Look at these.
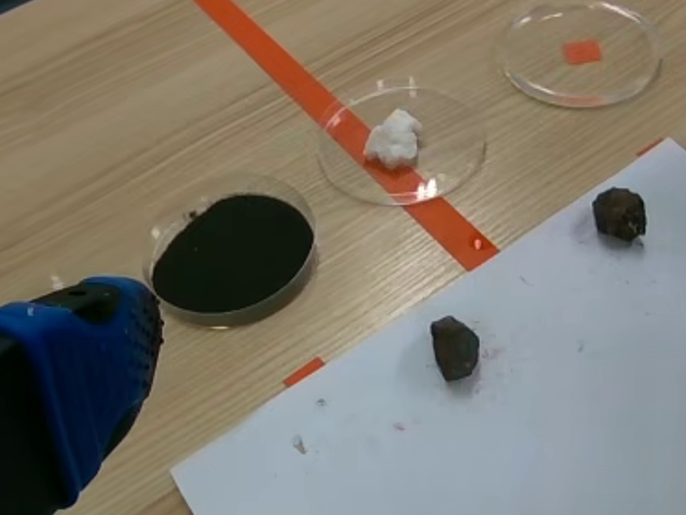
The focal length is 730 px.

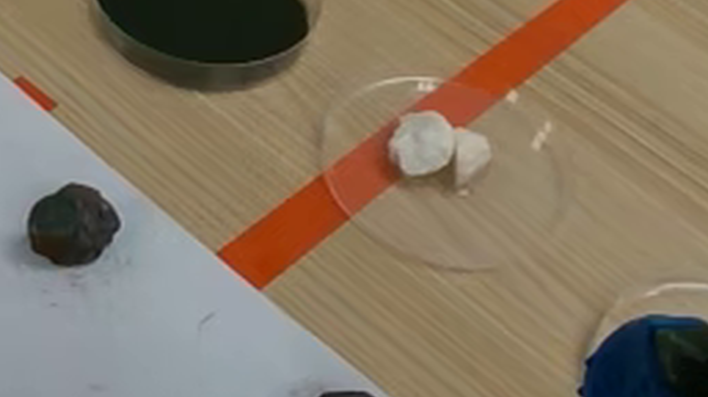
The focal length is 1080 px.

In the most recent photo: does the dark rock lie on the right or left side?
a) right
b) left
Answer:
b)
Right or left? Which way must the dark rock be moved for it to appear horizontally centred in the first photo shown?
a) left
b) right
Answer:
a)
